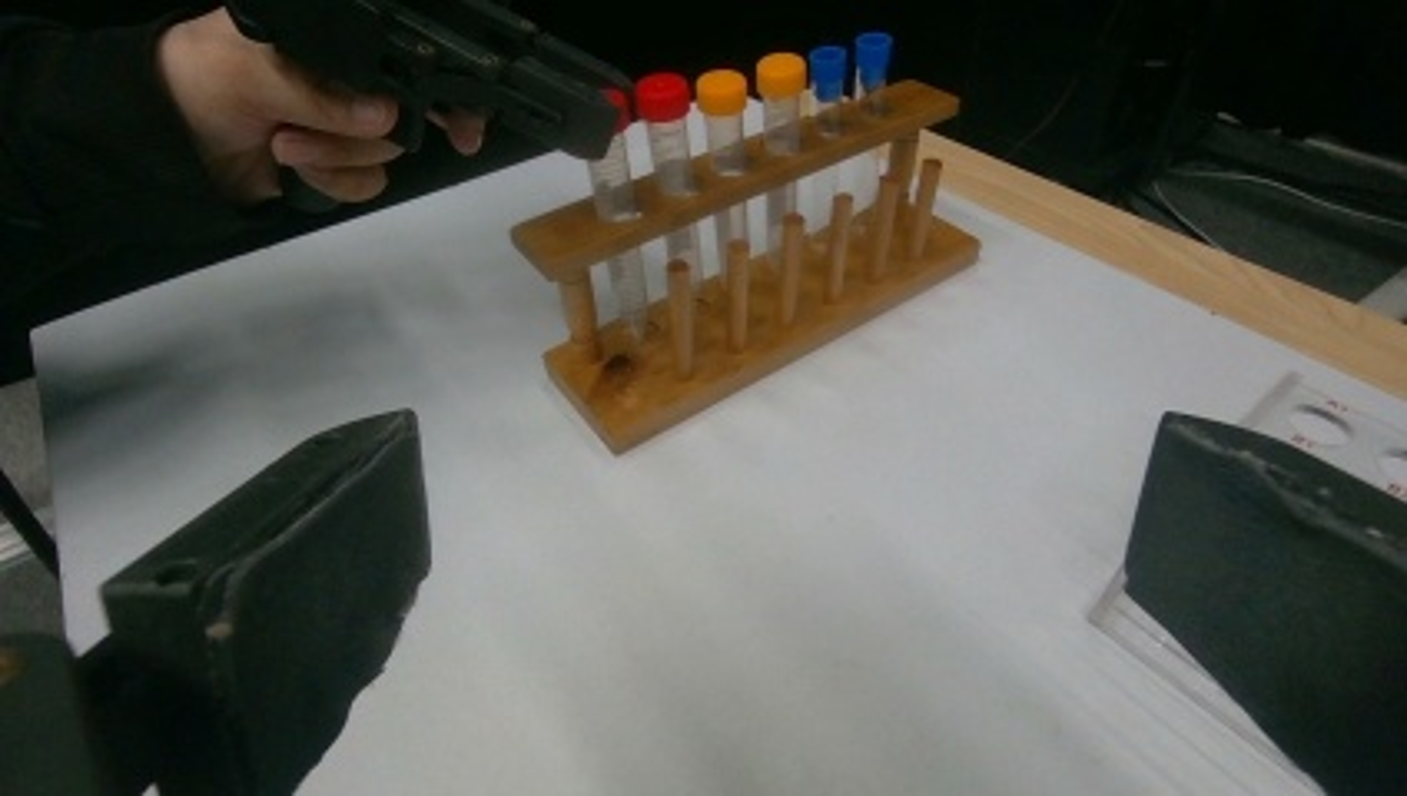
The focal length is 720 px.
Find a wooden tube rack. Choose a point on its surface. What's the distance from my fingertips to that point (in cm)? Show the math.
Where the fingertips would meet: at (759, 439), depth ~ 11.2 cm
Wooden tube rack: at (768, 310), depth ~ 36.1 cm
Ahead = object depth - fingertip depth = 36.1 - 11.2 = 24.9 cm
Right of the fingertips ~ 2.4 cm
Down from the fingertips ~ -5.0 cm
Distance = sqrt(ahead**2 + right**2 + down**2) = sqrt(24.9**2 + 2.4**2 + (-5.0)**2) = 25.5 cm
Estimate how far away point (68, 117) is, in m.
0.261
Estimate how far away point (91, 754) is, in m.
0.045
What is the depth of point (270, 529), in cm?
6.2
